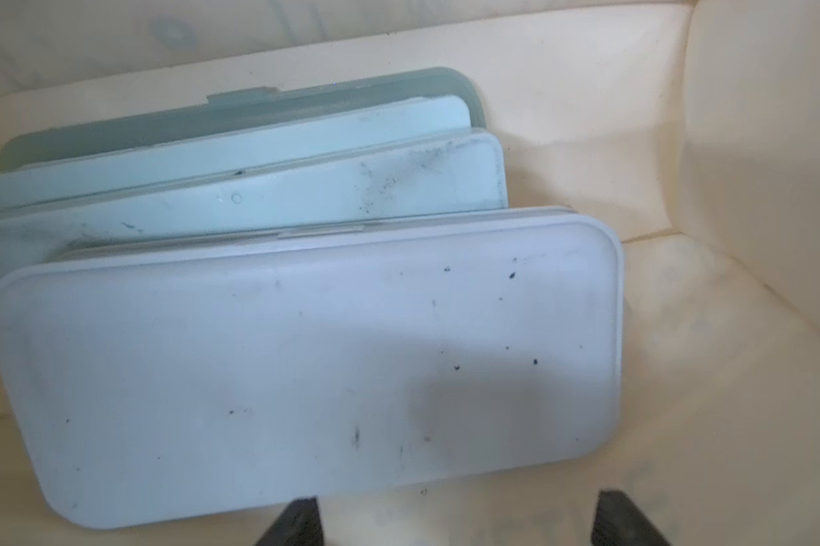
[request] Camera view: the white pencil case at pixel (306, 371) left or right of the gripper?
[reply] Left
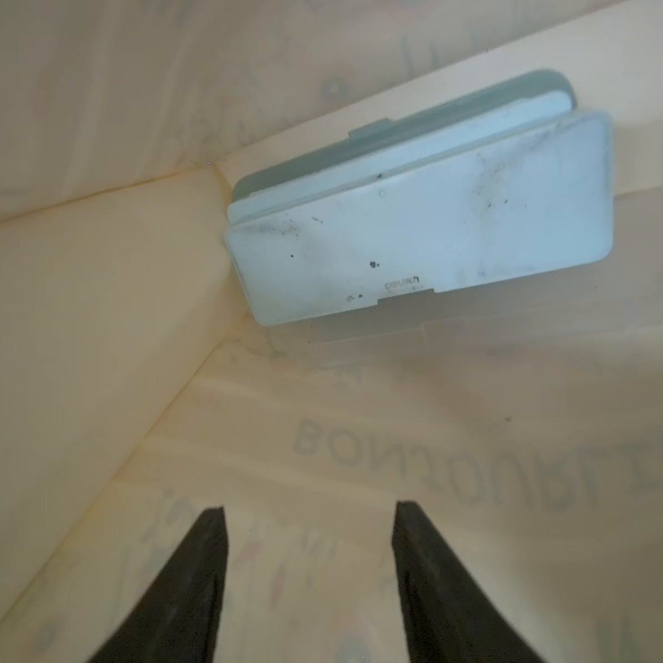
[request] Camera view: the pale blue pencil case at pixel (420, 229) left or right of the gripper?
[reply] Right
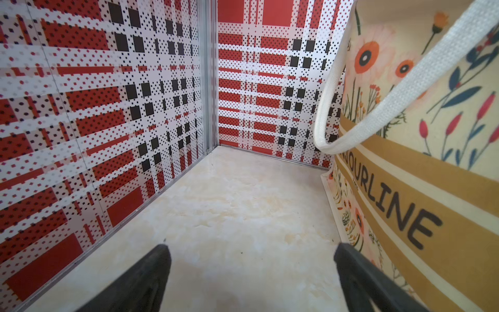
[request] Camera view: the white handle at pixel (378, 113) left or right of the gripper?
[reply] Right
